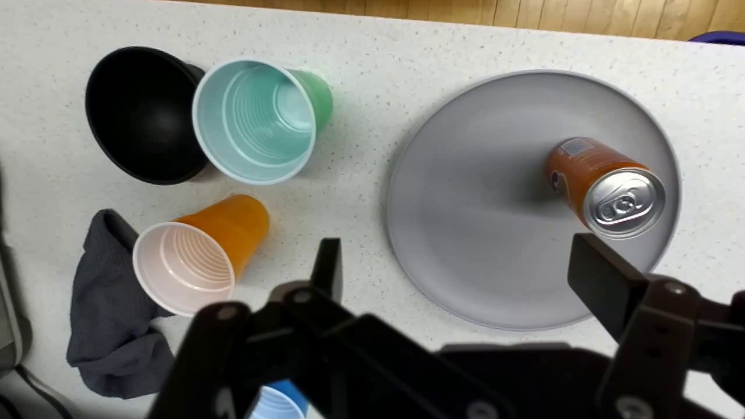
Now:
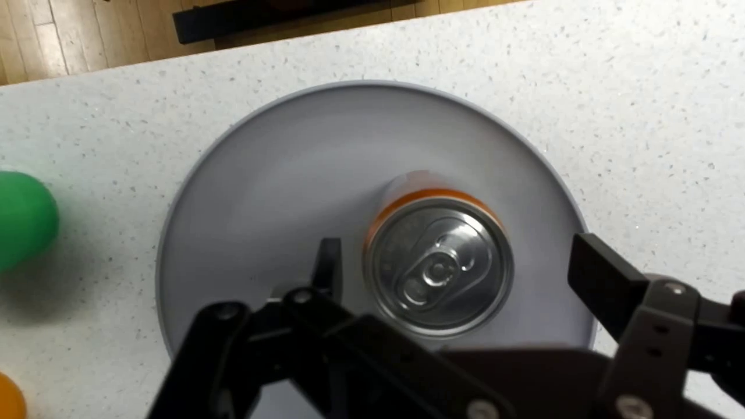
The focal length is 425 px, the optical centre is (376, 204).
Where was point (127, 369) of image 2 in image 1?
[344, 217]
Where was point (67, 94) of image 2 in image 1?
[364, 29]
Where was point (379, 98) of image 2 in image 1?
[580, 85]
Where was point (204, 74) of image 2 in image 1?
[464, 38]
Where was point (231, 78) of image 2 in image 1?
[482, 46]
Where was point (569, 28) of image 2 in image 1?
[720, 68]
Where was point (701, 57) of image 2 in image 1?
out of view
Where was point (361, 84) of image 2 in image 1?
[574, 75]
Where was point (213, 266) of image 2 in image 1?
[428, 166]
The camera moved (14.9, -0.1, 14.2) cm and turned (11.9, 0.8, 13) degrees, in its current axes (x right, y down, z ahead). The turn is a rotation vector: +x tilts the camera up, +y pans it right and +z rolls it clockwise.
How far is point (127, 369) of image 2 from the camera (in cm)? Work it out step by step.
In image 1: (344, 217)
Lens distortion: small
Without the rotation = (344, 217) rotated by (-11.9, -0.8, -13) degrees = (351, 314)
Shift in x = 351 - 127 = 224 px
Pixels from centre = 351 - 376 = -25 px
Depth = (focal length * move right - pixels from centre * move ahead) / shift = (425 * 14.9 - (-25) * 14.2) / 224 = (6332.5 - (-355)) / 224 = 6687.5 / 224 = 29.9 cm
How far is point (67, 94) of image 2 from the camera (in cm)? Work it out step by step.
In image 1: (364, 29)
Lens distortion: small
Without the rotation = (364, 29) rotated by (-11.9, -0.8, -13) degrees = (332, 132)
Shift in x = 332 - 67 = 265 px
Pixels from centre = 332 - 376 = -44 px
Depth = (focal length * move right - pixels from centre * move ahead) / shift = (425 * 14.9 - (-44) * 14.2) / 265 = (6332.5 - (-624.8)) / 265 = 6957.3 / 265 = 26.3 cm
